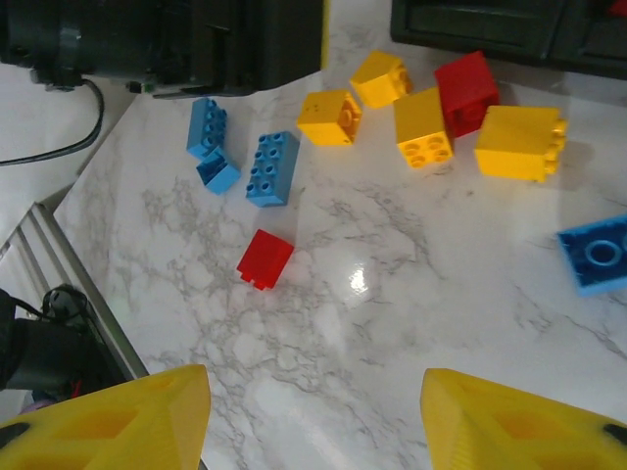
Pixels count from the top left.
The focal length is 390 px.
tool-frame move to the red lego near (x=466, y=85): 97 mm to the right; 58 mm up; 200 mm forward
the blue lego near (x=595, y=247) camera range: 192 mm
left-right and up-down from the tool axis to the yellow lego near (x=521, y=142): 116 mm to the right; 30 mm up
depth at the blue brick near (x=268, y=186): 316 mm
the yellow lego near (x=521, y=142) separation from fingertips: 194 mm
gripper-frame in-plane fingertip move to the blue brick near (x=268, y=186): 39 mm to the left; 22 mm down
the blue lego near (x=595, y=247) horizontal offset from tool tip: 140 mm to the right
